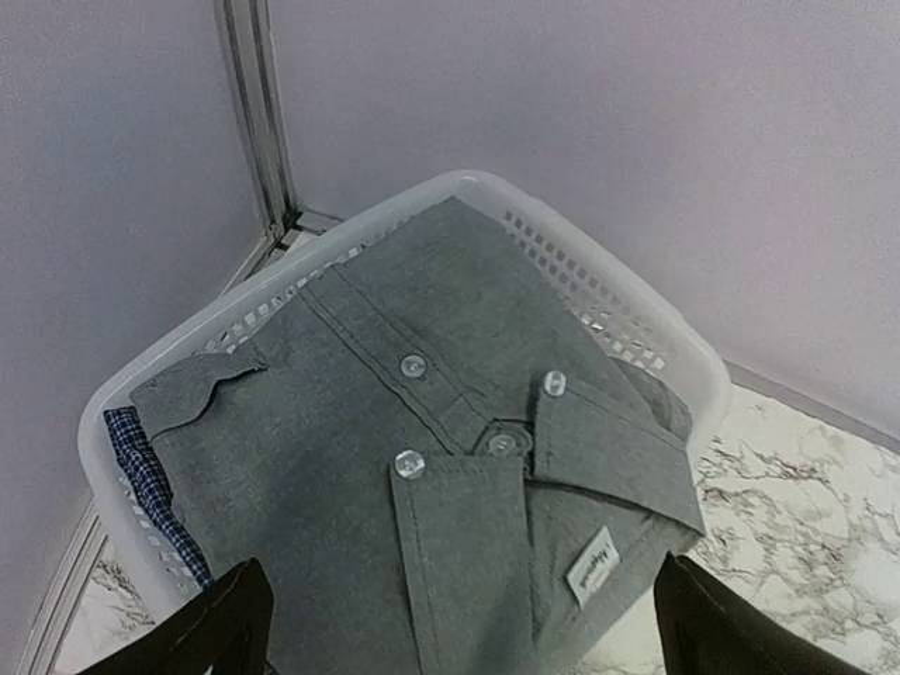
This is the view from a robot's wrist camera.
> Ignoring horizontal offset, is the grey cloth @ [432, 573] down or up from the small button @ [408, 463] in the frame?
down
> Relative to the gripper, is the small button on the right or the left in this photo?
left
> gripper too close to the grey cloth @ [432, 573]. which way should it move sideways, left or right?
right
